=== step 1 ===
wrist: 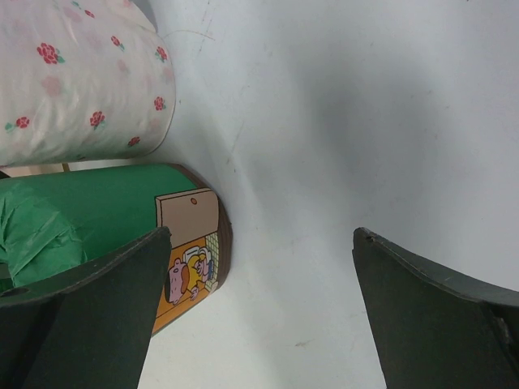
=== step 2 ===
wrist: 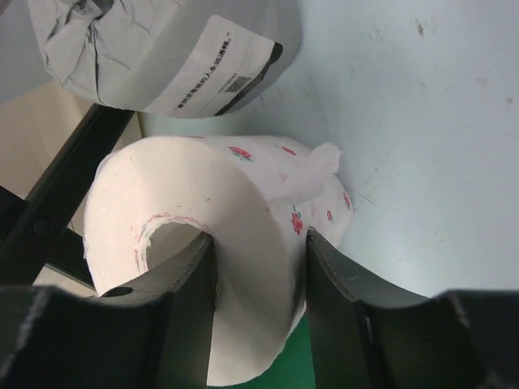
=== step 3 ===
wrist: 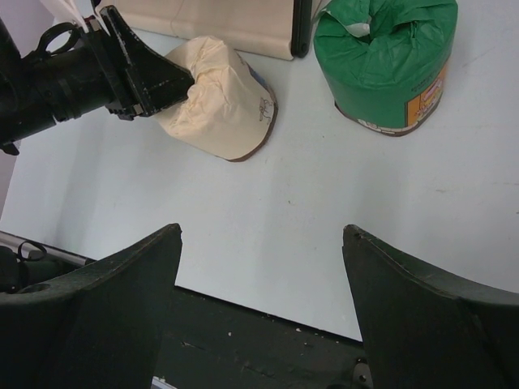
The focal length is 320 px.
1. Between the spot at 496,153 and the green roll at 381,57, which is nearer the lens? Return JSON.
{"value": "green roll at 381,57"}
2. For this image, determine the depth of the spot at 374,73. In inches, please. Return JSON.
{"value_in": 9.7}
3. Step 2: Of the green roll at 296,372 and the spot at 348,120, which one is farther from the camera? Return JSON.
{"value": "spot at 348,120"}
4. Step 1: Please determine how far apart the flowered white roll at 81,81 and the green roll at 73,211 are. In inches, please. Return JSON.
{"value_in": 2.9}
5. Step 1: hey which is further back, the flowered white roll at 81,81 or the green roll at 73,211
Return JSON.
{"value": "flowered white roll"}
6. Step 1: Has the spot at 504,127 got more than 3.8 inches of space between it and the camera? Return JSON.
{"value": true}
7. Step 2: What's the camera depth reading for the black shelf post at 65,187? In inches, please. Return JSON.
{"value_in": 7.8}
